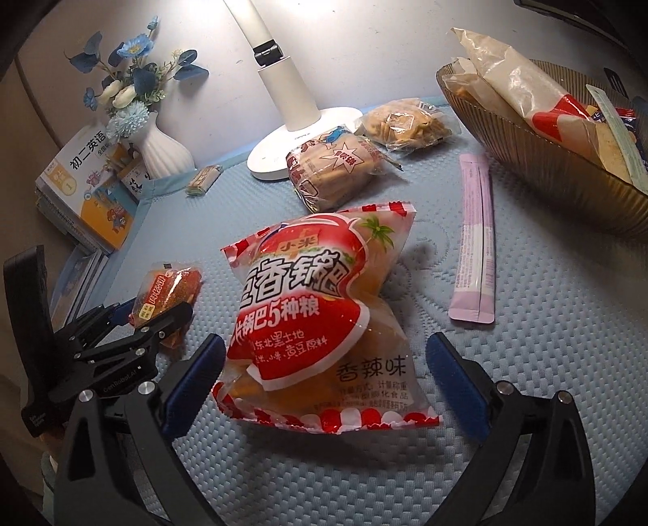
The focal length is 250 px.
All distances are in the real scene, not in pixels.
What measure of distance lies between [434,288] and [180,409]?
127 millimetres

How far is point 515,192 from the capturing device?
0.134m

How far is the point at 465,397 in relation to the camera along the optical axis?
2.57 inches

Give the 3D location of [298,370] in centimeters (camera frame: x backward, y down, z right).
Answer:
(-7.9, 3.6, -0.9)

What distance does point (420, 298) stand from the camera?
0.409 feet

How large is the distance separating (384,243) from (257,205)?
0.170 metres

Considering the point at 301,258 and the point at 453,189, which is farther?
the point at 453,189

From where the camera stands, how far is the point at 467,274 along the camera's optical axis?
11.8 cm

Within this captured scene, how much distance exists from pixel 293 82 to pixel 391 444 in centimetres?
34.7

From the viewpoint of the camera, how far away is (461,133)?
0.194 metres

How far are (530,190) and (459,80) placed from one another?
9.6 centimetres

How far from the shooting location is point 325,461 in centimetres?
9.1

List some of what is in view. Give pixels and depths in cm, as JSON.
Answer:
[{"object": "red rice-crust bag", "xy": [320, 324], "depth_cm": 8.1}, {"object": "brown basket", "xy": [527, 162], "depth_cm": 8.5}]

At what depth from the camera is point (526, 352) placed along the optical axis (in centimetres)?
8.4

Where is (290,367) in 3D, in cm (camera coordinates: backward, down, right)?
(-8.0, 3.5, -1.2)

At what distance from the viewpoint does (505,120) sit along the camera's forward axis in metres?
0.076

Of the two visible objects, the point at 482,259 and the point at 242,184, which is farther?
the point at 242,184

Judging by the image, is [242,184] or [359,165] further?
[242,184]
